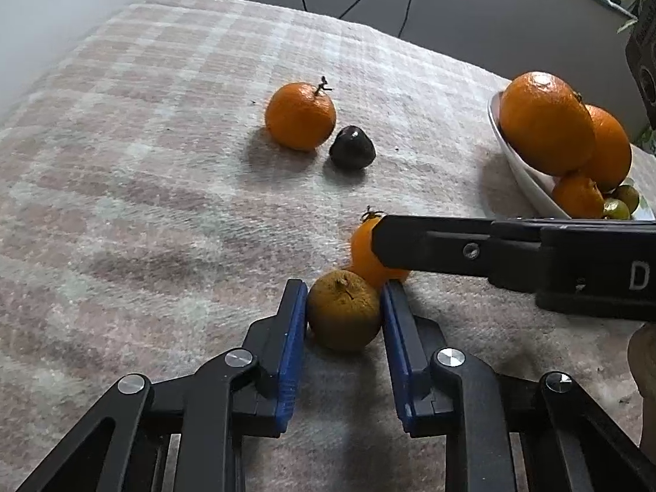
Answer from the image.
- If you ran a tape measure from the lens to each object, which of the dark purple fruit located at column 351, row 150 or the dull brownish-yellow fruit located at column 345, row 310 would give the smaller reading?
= the dull brownish-yellow fruit
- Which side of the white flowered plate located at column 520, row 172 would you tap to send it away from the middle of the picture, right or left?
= left
